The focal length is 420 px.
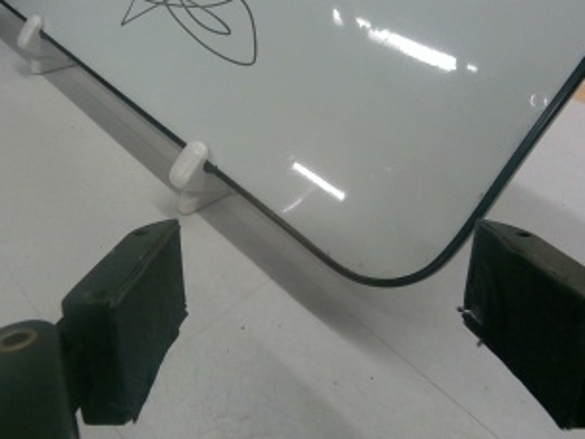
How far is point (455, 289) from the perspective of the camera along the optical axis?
7.71 inches

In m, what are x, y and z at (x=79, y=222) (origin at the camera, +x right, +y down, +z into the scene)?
(-0.101, 0.001, 0.197)

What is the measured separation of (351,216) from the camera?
6.28 inches

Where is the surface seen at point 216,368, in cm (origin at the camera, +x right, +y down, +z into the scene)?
(-2.9, 5.6, 15.7)

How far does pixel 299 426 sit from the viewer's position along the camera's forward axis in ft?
0.479

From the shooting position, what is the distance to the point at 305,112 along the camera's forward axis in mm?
172

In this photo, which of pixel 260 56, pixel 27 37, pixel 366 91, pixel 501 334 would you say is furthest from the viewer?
pixel 27 37

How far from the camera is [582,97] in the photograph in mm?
377

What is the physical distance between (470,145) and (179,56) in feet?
0.468

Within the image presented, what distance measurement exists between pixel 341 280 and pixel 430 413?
0.064 meters

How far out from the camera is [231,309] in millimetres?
175

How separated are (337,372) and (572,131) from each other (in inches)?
10.61

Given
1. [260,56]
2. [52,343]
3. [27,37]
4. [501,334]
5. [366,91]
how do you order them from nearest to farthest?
[52,343], [501,334], [366,91], [260,56], [27,37]

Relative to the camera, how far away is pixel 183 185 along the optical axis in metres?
0.190

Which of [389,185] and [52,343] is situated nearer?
[52,343]

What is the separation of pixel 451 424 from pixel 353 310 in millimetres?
56

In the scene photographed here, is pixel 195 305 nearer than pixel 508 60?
No

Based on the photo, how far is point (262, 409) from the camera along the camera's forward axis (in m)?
0.148

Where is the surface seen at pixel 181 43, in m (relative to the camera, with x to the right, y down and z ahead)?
(-0.055, -0.087, 0.206)

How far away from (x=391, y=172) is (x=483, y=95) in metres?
0.040

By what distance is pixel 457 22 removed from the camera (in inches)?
5.91

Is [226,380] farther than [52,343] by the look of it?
Yes

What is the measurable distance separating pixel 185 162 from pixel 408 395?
135 millimetres
